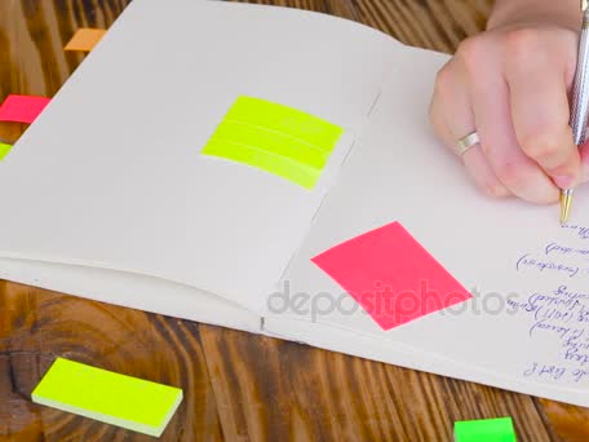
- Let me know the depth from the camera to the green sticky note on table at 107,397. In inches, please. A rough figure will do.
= 19
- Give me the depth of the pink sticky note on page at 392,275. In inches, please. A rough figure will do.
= 20
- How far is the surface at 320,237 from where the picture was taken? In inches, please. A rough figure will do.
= 21
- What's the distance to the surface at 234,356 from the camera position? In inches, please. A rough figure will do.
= 20
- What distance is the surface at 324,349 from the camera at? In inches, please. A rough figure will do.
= 20
